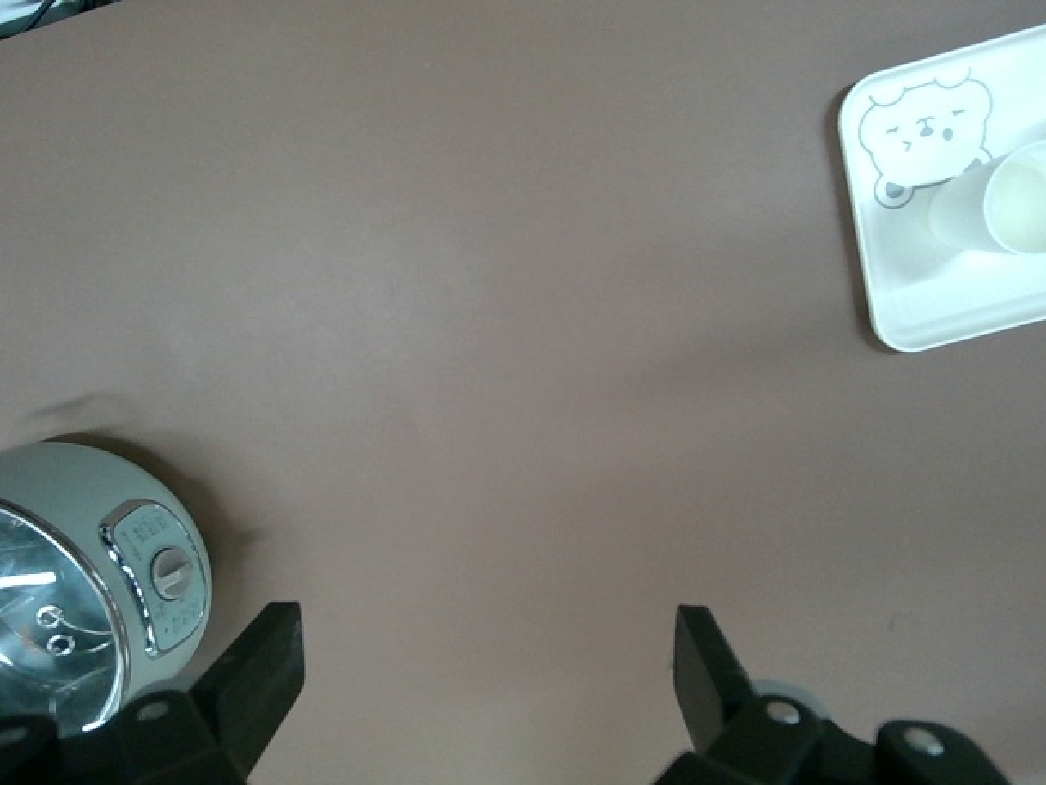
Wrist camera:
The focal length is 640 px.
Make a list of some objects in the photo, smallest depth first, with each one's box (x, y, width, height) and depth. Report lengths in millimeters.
white cup: [930, 141, 116, 114]; 434 mm
white plastic tray: [838, 25, 208, 327]; 495 mm

